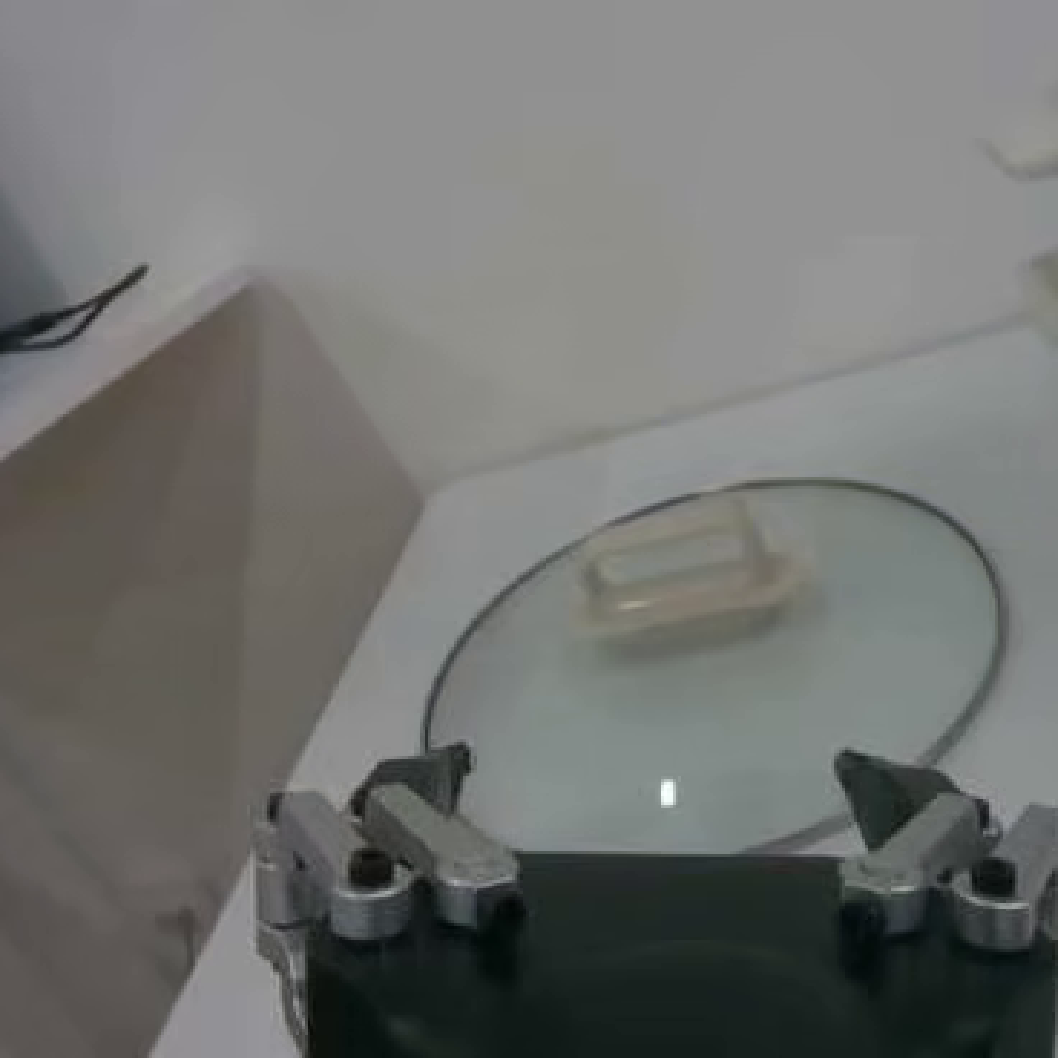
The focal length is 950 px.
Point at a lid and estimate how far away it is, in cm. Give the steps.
Pixel: (766, 631)
Opposite edges: (425, 740), (1003, 612)
Span in the image = sqrt((1003 - 425)**2 + (740 - 612)**2) = 592 px
Actual span ~ 27.7 cm
Depth = focal length * actual span / span in the image = 950 * 27.7 / 592 = 44.5 cm
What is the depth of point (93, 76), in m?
0.62
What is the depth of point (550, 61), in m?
0.59
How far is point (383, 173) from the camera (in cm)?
63.2
